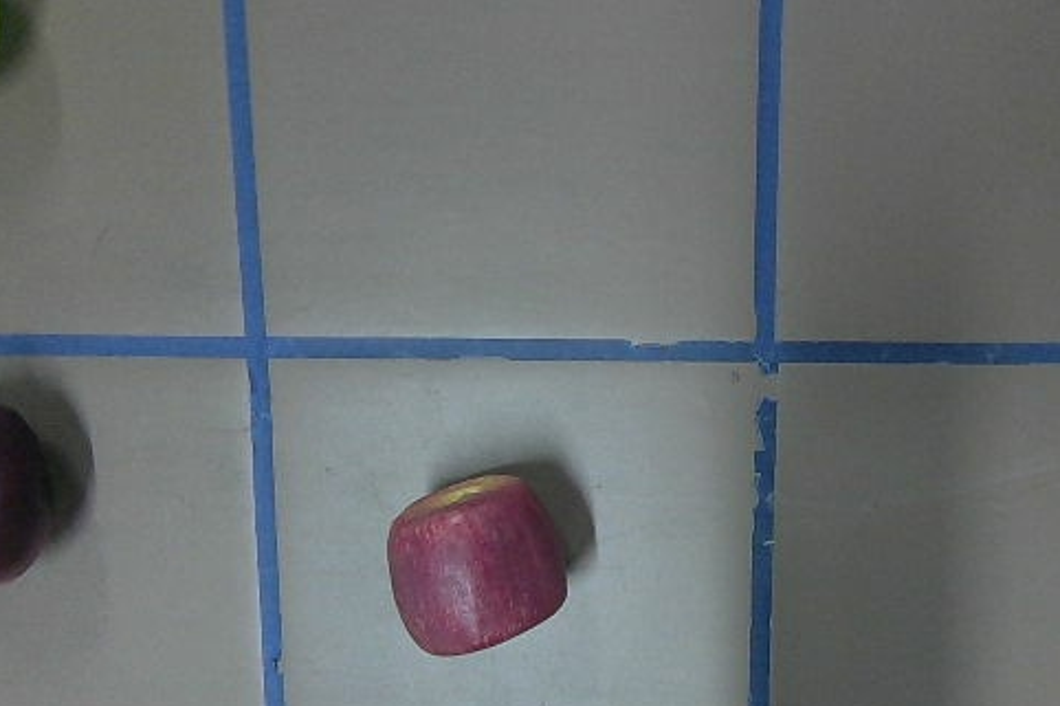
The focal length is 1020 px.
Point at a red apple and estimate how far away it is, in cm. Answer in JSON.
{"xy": [476, 570], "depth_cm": 44.1}
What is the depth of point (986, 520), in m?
0.485
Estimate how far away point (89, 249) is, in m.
0.475
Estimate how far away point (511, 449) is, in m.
0.486
